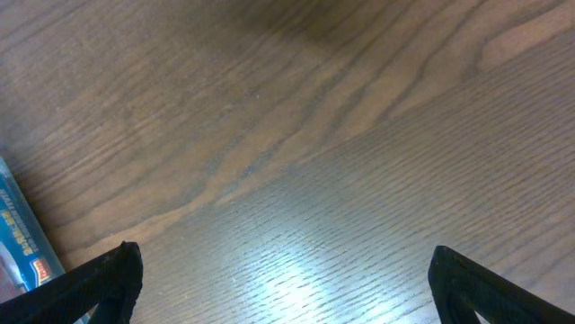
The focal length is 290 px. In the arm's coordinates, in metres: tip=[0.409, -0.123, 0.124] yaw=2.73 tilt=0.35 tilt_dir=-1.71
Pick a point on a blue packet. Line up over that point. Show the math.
Blue packet: pixel (30, 265)
Going straight down, the gripper lands at: (302, 190)
Gap right in the picture ≈ -0.221 m
Gap up in the picture ≈ -0.065 m
Picture right, in the arm's axes = (cos(yaw), sin(yaw)) = (cos(2.73), sin(2.73)) = (-0.916, 0.400)
Picture up, in the arm's axes = (-sin(yaw), cos(yaw)) = (-0.400, -0.916)
Move = gap right × picture right + gap up × picture up = -0.221 × (-0.916, 0.400) + (-0.065) × (-0.400, -0.916) = (0.228, -0.029) m
Target = tip + move = (0.409, -0.123) + (0.228, -0.029) = (0.637, -0.152) m
Length of the move = √(0.228² + (-0.029)²) = 0.230 m
Lined up already (within 0.02 m)? 0.230 ≥ 0.02, so no
